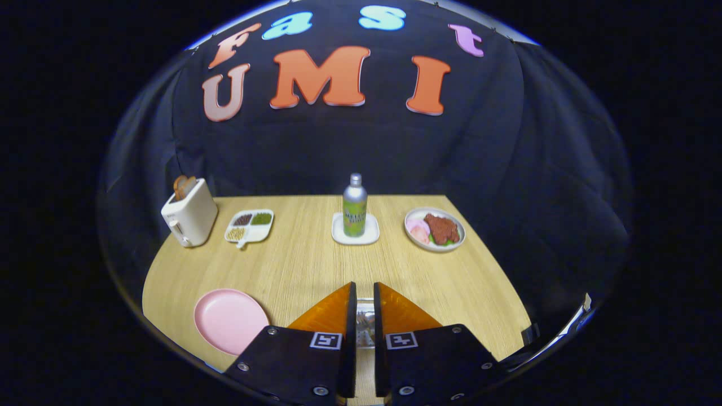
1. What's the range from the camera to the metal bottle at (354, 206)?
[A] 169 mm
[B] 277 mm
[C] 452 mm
C
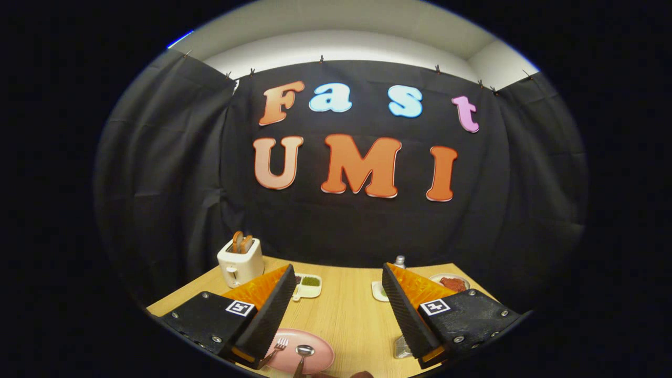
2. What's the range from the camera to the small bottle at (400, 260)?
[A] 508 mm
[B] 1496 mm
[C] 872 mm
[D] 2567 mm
A
